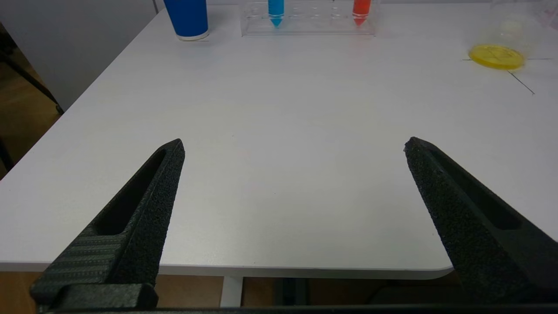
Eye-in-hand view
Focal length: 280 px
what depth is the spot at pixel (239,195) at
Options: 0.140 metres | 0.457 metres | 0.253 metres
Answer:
0.253 metres
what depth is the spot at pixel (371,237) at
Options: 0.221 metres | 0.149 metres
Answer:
0.221 metres
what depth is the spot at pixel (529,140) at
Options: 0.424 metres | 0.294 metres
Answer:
0.294 metres
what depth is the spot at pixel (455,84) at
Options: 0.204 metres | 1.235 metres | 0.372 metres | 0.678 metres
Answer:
0.372 metres
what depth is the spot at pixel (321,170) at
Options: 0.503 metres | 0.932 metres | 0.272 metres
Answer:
0.272 metres
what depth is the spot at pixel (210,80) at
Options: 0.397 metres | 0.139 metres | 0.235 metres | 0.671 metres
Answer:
0.397 metres
